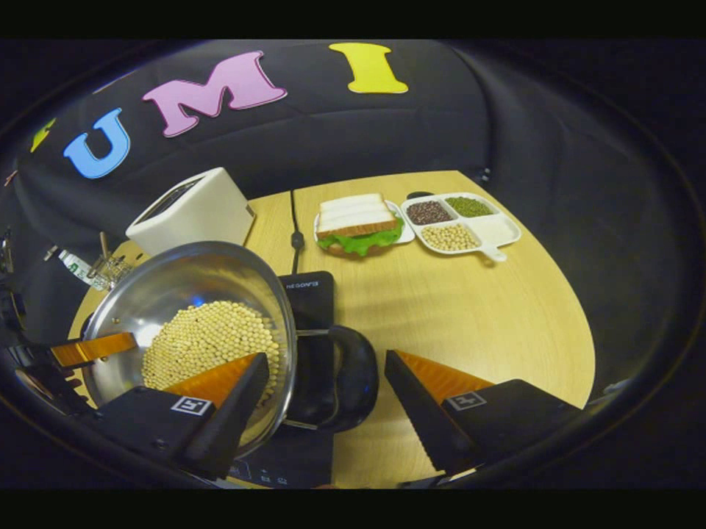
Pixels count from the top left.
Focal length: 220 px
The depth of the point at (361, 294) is 23.7 centimeters.
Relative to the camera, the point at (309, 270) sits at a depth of 27.5 centimeters.
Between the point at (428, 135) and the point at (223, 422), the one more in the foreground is the point at (223, 422).
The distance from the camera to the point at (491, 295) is 20.7 centimeters.
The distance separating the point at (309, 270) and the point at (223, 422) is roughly 23.3 centimeters.
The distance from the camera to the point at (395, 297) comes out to 22.7 centimeters.
